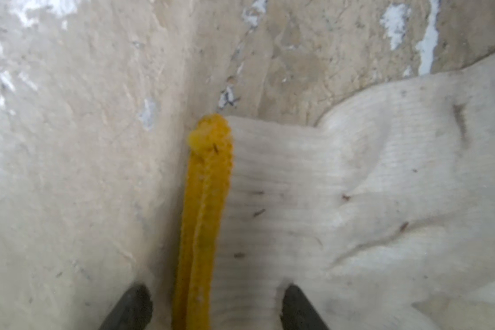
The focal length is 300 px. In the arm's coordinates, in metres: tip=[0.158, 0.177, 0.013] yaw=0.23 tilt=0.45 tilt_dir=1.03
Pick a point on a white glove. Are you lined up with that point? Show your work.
White glove: pixel (361, 199)
Spot straight below the gripper: (212, 304)
Error right in the picture ≈ 0.058 m
Error up in the picture ≈ 0.025 m
Picture right, in the arm's axes = (cos(yaw), sin(yaw)) = (cos(0.23), sin(0.23)) = (0.974, 0.228)
Picture up, in the arm's axes = (-sin(yaw), cos(yaw)) = (-0.228, 0.974)
Move = error right × picture right + error up × picture up = 0.058 × (0.974, 0.228) + 0.025 × (-0.228, 0.974) = (0.051, 0.038) m
New position = tip + move = (0.158, 0.177) + (0.051, 0.038) = (0.209, 0.215) m
Length of the move = √(0.051² + 0.038²) = 0.064 m
Lined up (within 0.02 m)? 0.064 ≥ 0.02, so no
